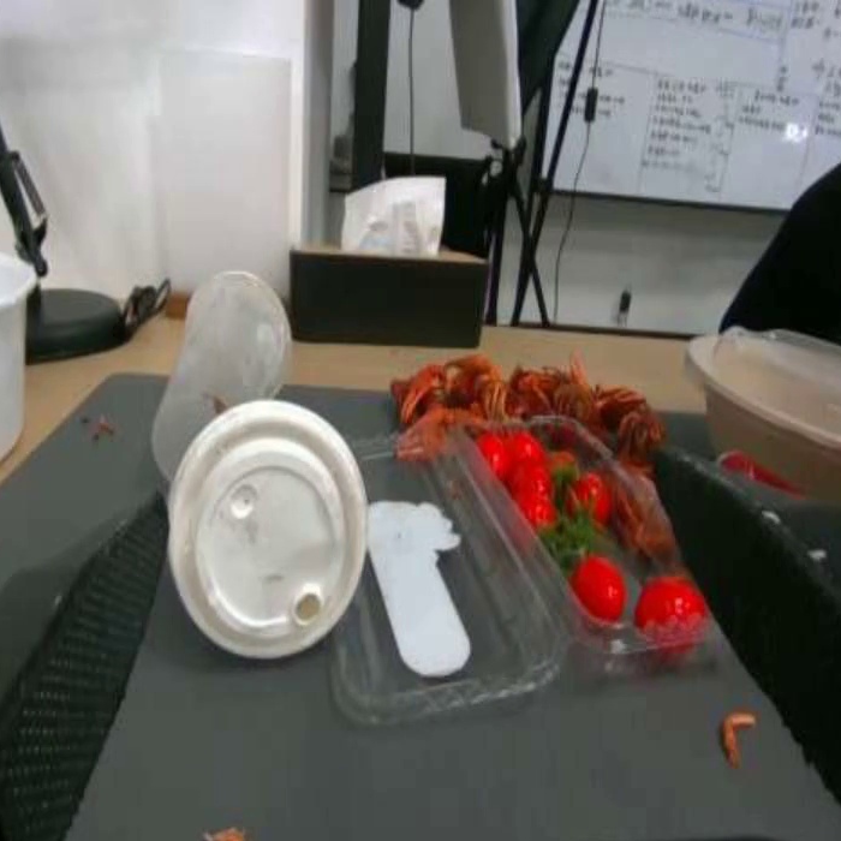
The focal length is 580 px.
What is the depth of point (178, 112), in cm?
67.0
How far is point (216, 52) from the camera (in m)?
0.653
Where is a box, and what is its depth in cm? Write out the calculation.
Pixel: (376, 298)
Edge pixels: (291, 293), (483, 299)
Size in the image = √((483 - 291)² + (299 - 293)²) = 192 px
Real size ≈ 22.3 cm
Depth = focal length × real size / size in the image = 580 × 22.3 / 192 = 67.4 cm
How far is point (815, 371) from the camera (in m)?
0.423
